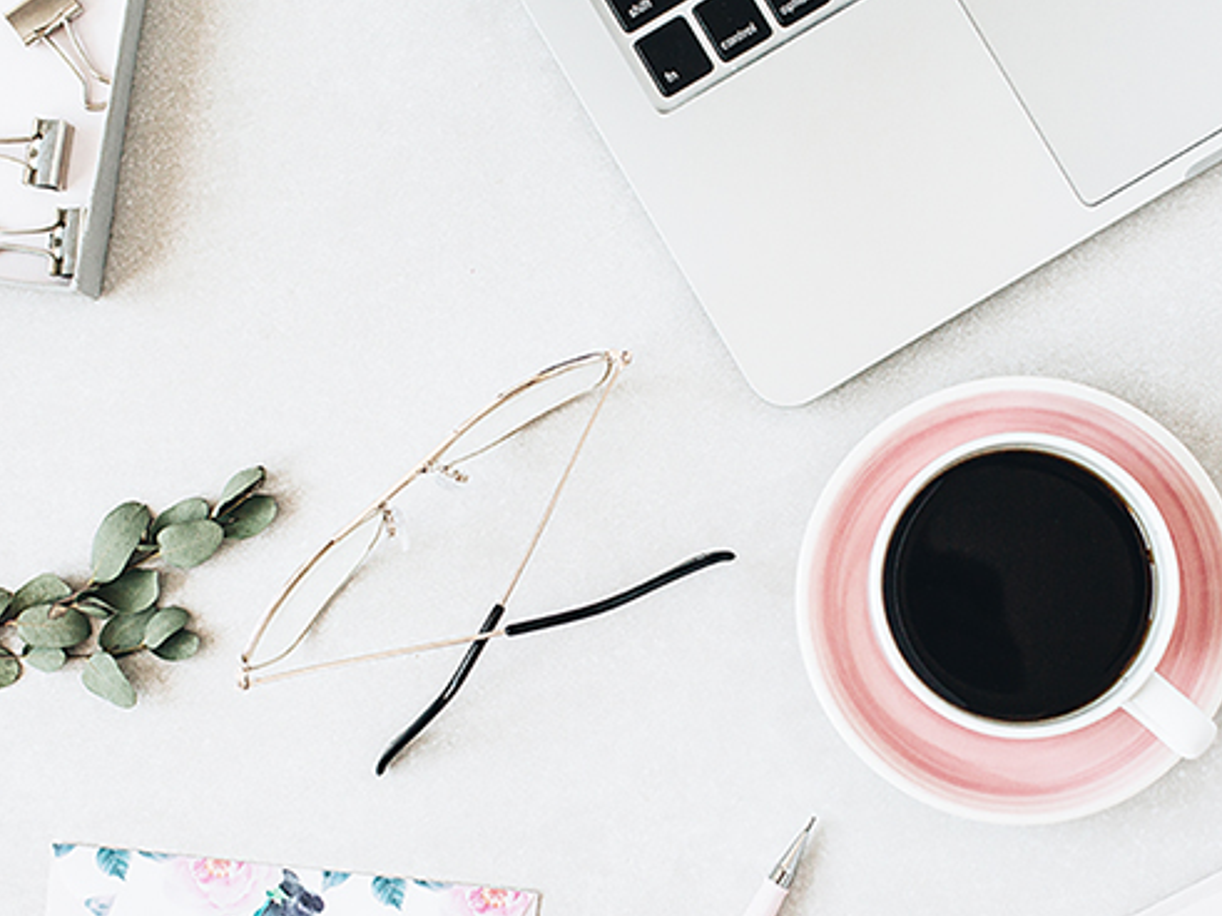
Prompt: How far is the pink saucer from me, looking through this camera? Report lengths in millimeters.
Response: 576 mm

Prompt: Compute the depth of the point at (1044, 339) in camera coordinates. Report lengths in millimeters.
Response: 600 mm

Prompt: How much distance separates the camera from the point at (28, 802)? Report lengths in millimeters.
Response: 614 mm

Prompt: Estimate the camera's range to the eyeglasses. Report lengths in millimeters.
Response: 605 mm

